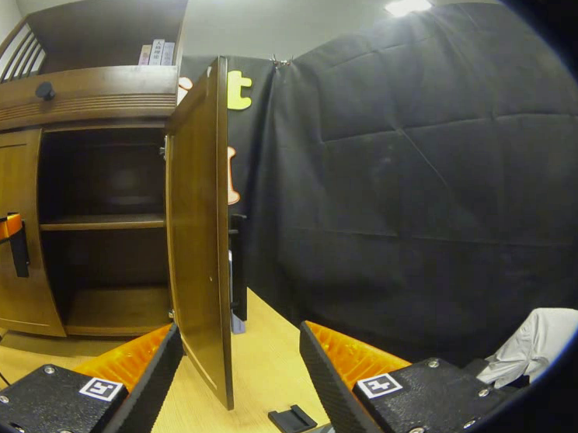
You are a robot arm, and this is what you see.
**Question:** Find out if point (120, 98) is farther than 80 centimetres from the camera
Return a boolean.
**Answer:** false

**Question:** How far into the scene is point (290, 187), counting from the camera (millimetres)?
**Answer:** It's about 1090 millimetres away.

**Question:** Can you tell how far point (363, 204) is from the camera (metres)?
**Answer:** Its depth is about 0.854 metres.

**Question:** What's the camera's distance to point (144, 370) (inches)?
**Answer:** It's about 3.1 inches away.

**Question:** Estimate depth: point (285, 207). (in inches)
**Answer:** It's roughly 43.4 inches from the lens.

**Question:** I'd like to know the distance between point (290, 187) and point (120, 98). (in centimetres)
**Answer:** About 81.4 centimetres.

